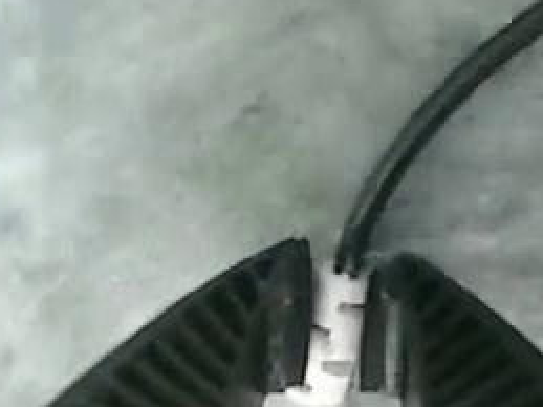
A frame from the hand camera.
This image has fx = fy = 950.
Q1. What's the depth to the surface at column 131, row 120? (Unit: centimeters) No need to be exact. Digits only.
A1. 12

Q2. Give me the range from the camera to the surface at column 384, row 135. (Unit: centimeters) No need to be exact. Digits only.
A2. 12

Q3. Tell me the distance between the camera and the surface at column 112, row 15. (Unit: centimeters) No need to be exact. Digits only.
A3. 12

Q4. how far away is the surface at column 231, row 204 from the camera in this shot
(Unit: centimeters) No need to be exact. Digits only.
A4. 13

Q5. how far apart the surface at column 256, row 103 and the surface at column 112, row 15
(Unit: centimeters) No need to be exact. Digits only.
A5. 2

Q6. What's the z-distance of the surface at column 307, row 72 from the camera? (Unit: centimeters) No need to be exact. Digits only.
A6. 12

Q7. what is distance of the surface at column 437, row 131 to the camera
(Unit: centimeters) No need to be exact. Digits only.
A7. 12

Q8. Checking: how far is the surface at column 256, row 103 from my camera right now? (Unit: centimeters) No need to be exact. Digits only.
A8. 12

